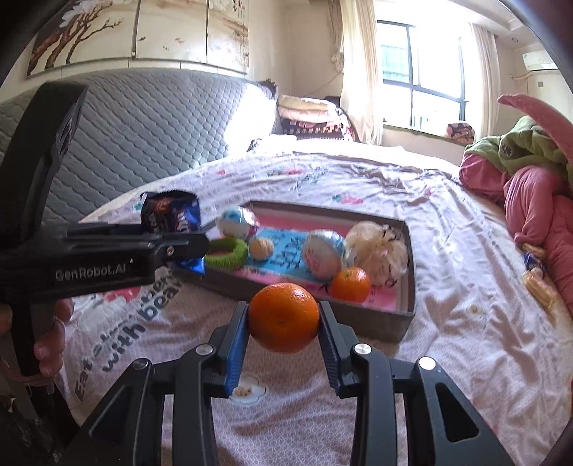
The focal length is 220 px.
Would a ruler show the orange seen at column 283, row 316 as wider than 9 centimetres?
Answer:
nope
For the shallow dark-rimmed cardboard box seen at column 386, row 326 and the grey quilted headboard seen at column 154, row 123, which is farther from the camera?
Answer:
the grey quilted headboard
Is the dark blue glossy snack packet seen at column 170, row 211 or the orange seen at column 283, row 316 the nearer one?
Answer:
the orange
